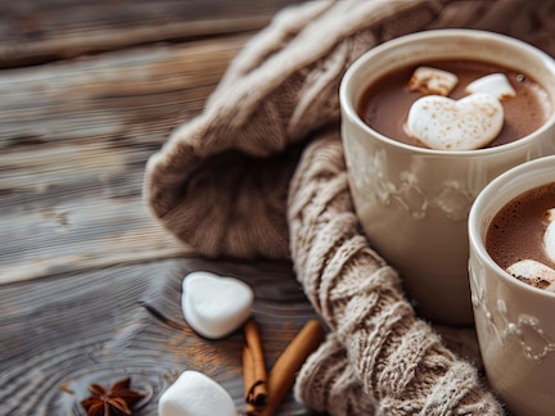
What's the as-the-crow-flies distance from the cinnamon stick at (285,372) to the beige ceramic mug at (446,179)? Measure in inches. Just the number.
4.1

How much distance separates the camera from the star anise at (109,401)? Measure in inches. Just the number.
22.0

